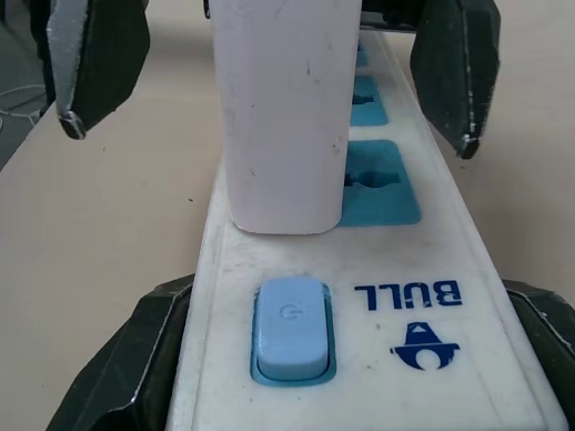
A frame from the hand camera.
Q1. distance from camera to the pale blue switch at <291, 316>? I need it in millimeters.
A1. around 70mm

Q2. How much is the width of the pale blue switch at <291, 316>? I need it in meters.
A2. around 0.011m

